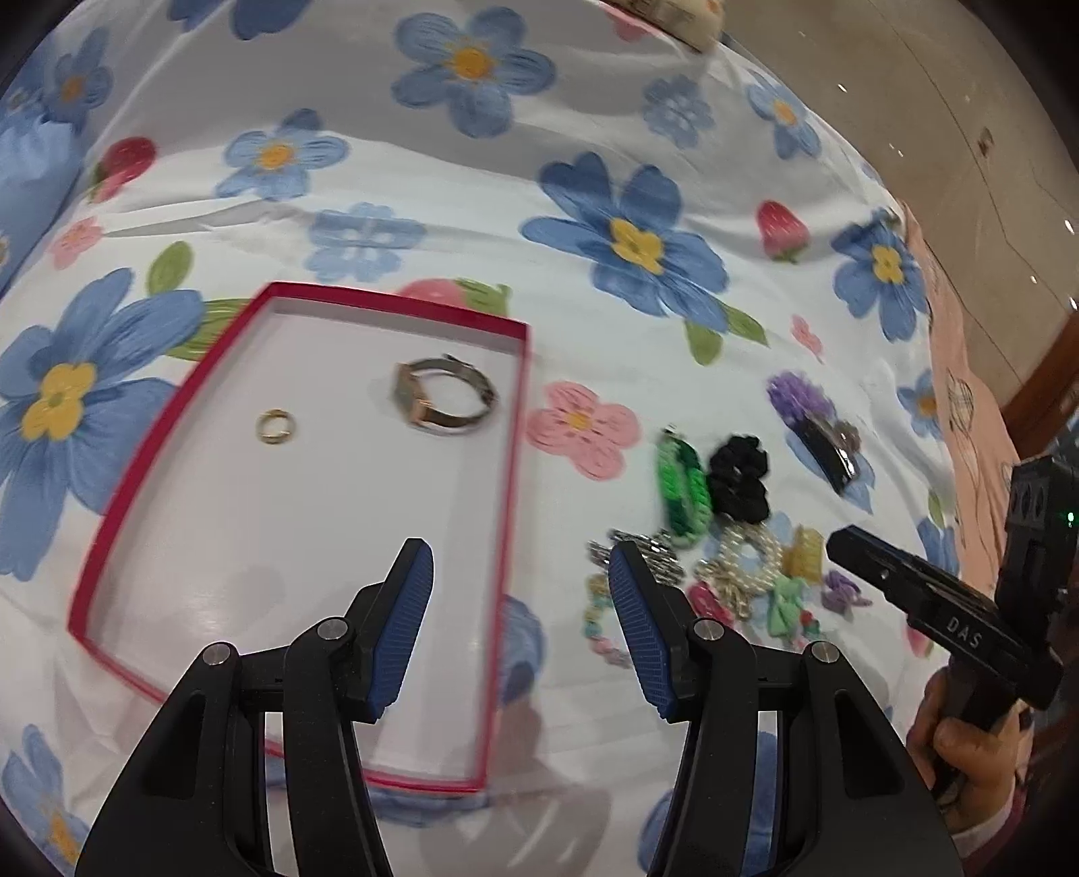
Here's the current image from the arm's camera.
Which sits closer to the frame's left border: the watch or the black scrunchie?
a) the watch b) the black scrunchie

a

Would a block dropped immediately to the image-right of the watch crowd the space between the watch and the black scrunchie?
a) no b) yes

b

